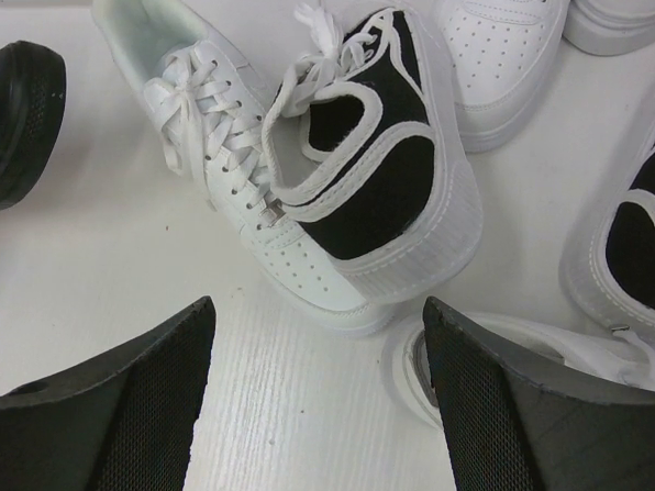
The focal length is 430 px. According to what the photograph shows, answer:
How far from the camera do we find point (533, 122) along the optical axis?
1.035 feet

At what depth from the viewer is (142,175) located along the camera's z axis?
364 mm

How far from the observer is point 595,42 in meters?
0.31

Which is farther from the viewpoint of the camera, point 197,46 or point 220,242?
point 220,242

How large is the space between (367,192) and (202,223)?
20.4 cm

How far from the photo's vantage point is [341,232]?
18.1 centimetres

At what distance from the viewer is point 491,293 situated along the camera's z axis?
0.939ft

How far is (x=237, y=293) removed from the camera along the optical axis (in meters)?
0.32

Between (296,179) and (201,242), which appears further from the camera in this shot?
(201,242)

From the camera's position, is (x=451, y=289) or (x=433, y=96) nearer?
(x=433, y=96)

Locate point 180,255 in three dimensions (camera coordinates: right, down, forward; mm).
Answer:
(-115, 8, 335)

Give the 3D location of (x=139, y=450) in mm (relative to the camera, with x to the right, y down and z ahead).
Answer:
(-39, 43, 87)

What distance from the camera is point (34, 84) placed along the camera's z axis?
256 millimetres

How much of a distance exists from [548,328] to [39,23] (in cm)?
54.6

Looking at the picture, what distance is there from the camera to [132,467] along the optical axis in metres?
0.08

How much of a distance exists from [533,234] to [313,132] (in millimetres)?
165

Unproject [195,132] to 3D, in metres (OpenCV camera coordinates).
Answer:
(-0.076, -0.065, 0.244)

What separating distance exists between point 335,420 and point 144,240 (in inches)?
8.07

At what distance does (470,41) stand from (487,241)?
132mm

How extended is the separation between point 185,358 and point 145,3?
278 millimetres

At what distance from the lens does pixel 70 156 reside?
38.4 centimetres

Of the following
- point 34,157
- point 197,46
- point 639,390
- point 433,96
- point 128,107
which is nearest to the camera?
point 639,390

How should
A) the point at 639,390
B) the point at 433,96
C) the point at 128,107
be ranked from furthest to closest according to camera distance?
the point at 128,107 > the point at 433,96 > the point at 639,390
